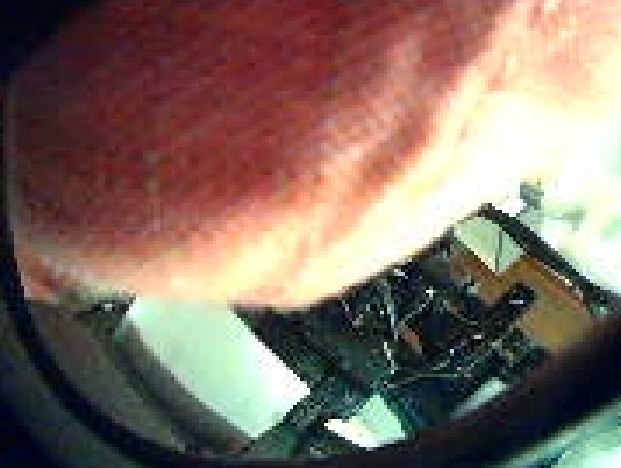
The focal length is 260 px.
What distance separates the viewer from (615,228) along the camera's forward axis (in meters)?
0.206

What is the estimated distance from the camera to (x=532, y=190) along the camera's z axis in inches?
12.78

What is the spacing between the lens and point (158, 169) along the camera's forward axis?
48 millimetres

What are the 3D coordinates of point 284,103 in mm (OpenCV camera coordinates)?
(-5, -21, 42)

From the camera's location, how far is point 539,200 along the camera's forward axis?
320mm

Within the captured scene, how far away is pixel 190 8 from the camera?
0.104ft

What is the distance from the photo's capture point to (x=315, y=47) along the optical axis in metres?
0.035

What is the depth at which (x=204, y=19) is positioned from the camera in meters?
0.033

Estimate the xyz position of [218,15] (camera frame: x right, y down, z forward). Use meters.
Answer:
(-0.017, -0.031, 0.032)

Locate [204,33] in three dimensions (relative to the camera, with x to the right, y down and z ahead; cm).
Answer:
(-1.9, -2.9, 3.4)

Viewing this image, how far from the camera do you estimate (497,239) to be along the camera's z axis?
109.3cm

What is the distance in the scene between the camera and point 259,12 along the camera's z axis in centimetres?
3.1

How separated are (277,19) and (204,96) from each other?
0.057ft
